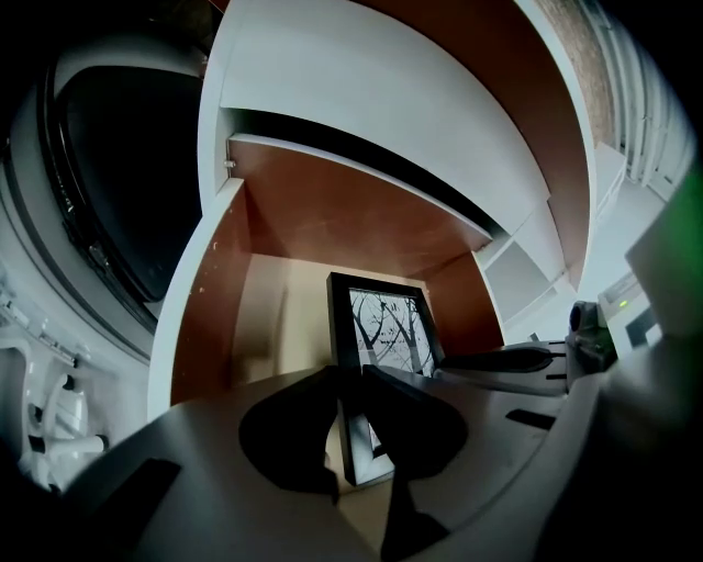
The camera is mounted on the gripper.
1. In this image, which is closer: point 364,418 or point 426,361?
Point 364,418
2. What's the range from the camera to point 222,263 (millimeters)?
About 93 mm
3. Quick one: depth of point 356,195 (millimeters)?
About 124 mm
